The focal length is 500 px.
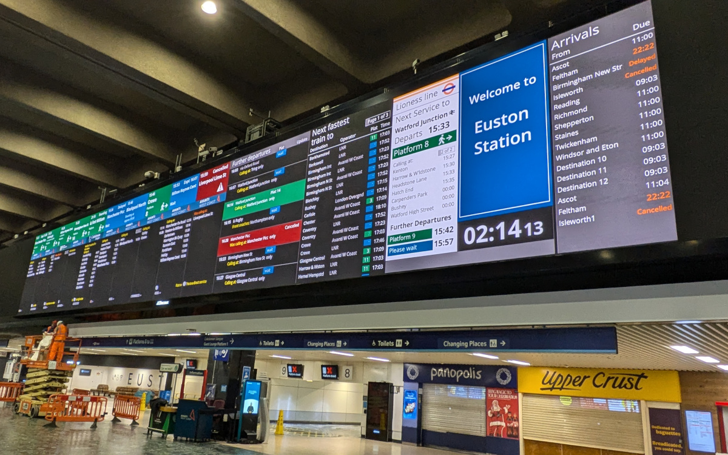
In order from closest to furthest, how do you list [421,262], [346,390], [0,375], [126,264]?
1. [421,262]
2. [126,264]
3. [346,390]
4. [0,375]

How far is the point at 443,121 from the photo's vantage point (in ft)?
15.4

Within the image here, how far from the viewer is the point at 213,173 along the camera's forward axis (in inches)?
278

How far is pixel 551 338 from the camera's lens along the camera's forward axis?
506cm

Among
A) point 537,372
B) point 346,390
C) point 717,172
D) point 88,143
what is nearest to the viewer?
point 717,172

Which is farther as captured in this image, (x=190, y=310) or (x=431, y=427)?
(x=431, y=427)

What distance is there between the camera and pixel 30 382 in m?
13.0

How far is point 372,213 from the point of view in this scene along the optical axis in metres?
4.91

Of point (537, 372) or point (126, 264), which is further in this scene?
point (537, 372)

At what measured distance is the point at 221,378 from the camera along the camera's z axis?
13180 mm

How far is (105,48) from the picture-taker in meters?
6.17

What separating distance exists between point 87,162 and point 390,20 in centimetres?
746

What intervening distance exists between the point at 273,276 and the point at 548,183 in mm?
3094

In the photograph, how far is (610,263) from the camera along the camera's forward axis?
3.41 m

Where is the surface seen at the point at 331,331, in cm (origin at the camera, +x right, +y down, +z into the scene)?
(-48, 154, 745)

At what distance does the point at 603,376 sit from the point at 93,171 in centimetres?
1253

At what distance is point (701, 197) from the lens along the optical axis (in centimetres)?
311

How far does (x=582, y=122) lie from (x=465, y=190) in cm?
104

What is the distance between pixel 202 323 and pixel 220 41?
419 cm

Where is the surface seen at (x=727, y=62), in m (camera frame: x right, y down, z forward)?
(2.34, -1.06, 3.25)

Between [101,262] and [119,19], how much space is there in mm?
4076

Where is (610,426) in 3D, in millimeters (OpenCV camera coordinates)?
(5772, 4650, 11789)

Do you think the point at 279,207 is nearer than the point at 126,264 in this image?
Yes
